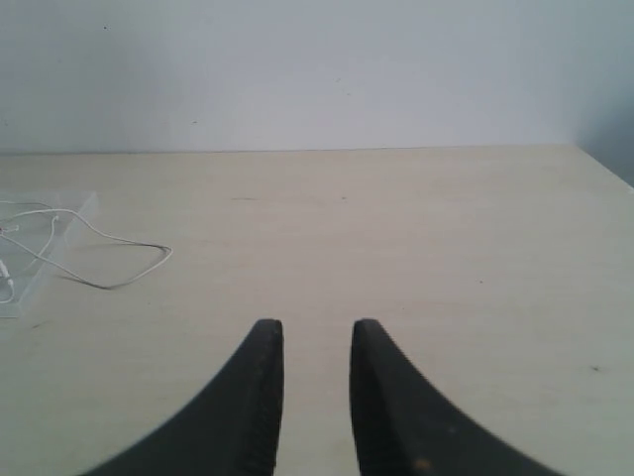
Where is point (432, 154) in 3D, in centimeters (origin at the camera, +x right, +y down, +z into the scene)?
(16.5, -9.1, 68.8)

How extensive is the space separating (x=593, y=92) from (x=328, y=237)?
0.446 metres

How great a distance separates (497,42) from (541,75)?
0.083 m

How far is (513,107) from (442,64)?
0.412 ft

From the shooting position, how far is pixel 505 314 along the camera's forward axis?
40.7 cm

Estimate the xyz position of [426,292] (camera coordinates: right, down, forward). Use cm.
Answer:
(9.8, 6.4, 43.1)

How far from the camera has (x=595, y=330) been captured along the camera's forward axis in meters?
0.392

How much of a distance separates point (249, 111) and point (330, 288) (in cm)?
32.3

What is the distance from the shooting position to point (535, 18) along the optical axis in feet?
1.998

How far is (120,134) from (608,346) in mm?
610

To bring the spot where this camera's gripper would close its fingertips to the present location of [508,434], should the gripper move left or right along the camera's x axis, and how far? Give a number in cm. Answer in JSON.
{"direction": "right", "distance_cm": 12.1}

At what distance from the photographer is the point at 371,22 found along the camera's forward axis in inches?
23.65

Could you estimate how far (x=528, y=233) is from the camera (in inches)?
20.22

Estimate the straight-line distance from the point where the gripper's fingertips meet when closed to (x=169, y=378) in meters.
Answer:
0.263

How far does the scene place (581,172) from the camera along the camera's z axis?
0.641m

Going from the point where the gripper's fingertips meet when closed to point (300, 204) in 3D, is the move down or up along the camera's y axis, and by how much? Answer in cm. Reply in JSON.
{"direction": "up", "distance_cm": 5.0}

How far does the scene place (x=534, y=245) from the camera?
0.494 m

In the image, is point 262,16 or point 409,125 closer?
point 262,16

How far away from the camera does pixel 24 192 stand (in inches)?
22.82

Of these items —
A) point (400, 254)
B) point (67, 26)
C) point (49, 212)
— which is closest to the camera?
point (400, 254)

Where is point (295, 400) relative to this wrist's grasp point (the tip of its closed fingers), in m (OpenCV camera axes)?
(-0.015, 0.089, 0.213)

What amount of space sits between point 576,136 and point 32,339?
71.3 cm

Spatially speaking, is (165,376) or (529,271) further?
(529,271)

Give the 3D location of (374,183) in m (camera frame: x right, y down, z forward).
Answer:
(0.074, -0.044, 0.609)

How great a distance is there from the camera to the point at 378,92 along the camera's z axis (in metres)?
0.654

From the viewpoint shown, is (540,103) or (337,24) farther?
(540,103)

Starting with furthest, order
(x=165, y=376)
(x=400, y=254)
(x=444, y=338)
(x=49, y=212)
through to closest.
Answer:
(x=49, y=212) → (x=400, y=254) → (x=444, y=338) → (x=165, y=376)
